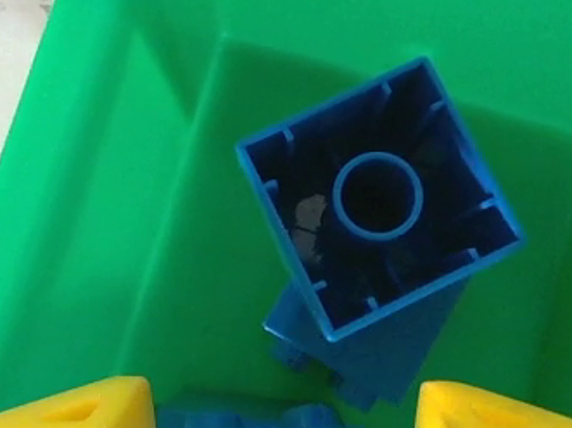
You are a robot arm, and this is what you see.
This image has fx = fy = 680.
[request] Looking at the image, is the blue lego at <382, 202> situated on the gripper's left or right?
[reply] Right
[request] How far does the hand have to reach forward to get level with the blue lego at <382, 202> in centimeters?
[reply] 2.9 cm
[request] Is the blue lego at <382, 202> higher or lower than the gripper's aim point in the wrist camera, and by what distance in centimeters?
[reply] Up by 1.8 cm
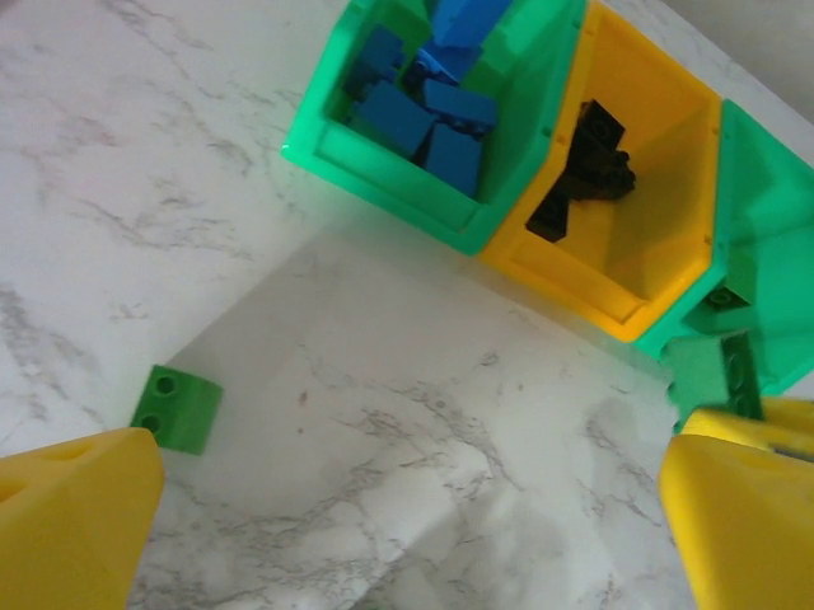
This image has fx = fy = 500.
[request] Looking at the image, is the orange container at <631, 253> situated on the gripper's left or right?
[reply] Right
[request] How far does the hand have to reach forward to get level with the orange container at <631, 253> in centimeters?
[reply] 24.7 cm
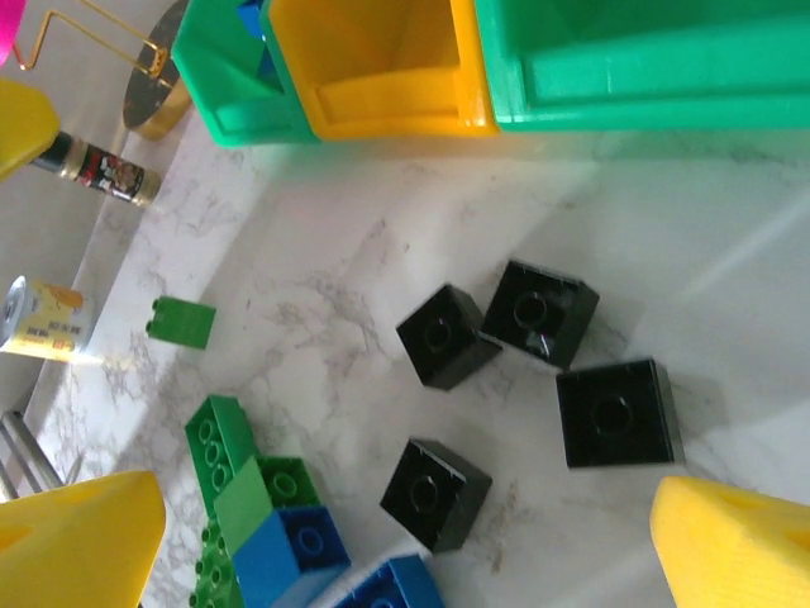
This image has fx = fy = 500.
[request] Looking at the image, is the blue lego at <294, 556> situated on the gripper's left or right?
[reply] Left
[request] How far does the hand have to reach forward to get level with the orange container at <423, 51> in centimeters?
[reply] 25.1 cm
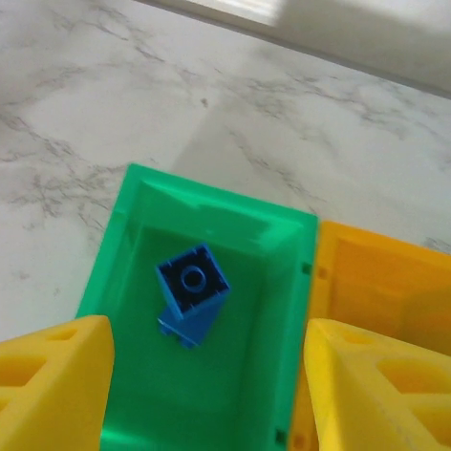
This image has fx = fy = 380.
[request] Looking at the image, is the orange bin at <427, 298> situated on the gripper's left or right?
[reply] Right
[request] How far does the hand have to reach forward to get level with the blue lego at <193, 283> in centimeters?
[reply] 10.0 cm
